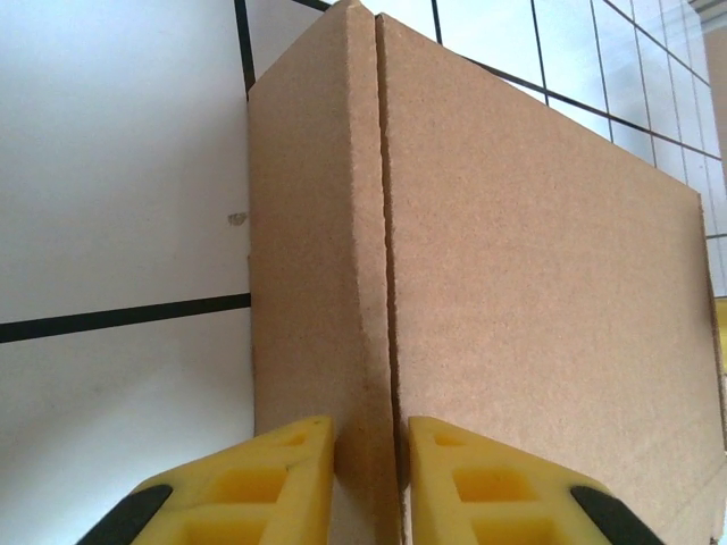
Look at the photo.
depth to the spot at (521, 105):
5.4 inches
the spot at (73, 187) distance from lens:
4.0 inches
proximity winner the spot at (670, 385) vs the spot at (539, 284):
the spot at (539, 284)
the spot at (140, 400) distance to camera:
4.2 inches
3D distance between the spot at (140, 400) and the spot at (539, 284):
4.4 inches
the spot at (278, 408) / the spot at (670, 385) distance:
7.4 inches
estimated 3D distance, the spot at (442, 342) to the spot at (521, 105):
3.3 inches
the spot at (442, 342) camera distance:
4.1 inches
